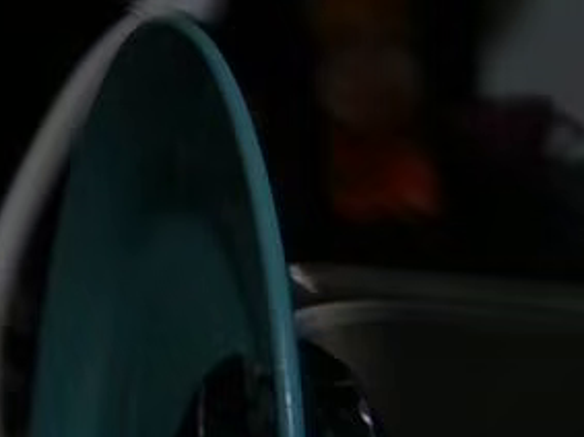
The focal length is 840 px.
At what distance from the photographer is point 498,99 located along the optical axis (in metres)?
0.796

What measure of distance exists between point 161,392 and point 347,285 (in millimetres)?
463

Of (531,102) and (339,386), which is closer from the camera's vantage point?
(339,386)

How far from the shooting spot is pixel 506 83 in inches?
31.66

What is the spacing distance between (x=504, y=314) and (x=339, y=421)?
48.8 centimetres

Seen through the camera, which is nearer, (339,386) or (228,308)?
(339,386)

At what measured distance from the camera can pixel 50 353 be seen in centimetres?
21.4

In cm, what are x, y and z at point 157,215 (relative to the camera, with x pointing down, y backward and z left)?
(-0.1, -17.7, 2.9)

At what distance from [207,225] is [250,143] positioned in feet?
0.199

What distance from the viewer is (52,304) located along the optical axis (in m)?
0.217

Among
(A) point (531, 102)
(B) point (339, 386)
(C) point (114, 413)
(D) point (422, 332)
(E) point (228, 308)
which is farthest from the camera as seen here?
(A) point (531, 102)

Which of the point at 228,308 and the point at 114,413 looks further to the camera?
the point at 114,413

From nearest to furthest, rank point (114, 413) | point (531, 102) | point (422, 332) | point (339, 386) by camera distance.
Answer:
point (339, 386)
point (114, 413)
point (422, 332)
point (531, 102)

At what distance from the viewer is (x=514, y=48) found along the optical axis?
0.804 metres

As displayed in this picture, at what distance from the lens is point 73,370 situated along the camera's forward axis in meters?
0.206

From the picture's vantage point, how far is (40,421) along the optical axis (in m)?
0.214

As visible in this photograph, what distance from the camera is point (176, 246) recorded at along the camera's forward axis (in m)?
0.170

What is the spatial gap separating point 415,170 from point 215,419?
0.614 m

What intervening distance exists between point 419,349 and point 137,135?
0.441m

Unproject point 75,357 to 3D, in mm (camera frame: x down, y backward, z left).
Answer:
(35, -206, 54)

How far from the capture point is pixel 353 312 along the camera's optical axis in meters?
0.610

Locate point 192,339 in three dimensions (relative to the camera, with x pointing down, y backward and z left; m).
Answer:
(0.023, -0.161, 0.019)

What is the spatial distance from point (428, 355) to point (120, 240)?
1.389 ft
